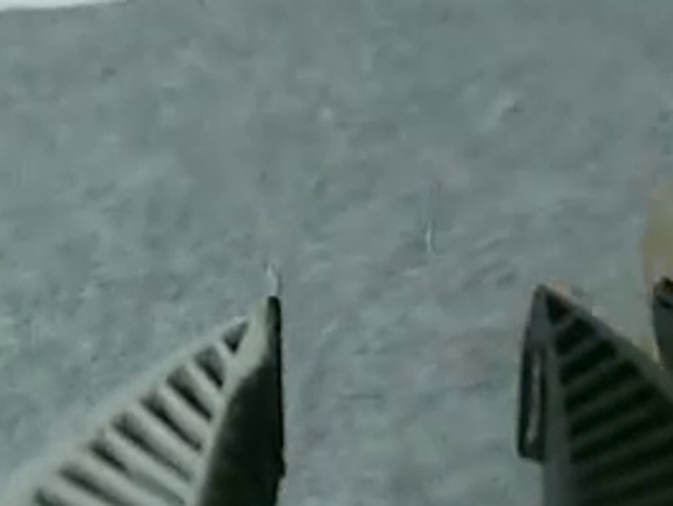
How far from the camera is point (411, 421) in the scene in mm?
352

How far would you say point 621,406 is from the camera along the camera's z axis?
0.346 feet

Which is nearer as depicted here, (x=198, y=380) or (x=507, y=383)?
(x=198, y=380)

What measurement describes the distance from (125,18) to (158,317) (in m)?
0.152

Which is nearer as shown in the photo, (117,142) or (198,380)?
(198,380)

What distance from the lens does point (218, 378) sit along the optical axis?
0.377 feet

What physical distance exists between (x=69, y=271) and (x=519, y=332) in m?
0.154

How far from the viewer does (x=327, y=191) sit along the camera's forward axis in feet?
1.335

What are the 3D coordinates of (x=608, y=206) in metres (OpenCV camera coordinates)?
(0.094, -0.016, 0.390)

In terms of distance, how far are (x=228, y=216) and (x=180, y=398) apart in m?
0.297

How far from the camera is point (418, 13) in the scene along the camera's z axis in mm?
459

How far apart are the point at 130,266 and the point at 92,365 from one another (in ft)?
0.126

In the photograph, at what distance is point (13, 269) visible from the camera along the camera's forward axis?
401mm

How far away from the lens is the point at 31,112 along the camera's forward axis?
17.54 inches

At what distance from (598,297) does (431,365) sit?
2.35 inches

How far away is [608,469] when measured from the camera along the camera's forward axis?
98 mm

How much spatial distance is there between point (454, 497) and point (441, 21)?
0.202 metres

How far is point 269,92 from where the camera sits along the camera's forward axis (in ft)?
1.440

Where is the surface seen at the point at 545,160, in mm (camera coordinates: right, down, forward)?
(75, -33, 405)

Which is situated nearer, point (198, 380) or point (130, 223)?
point (198, 380)

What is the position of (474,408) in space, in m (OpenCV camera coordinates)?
(0.042, 0.047, 0.352)
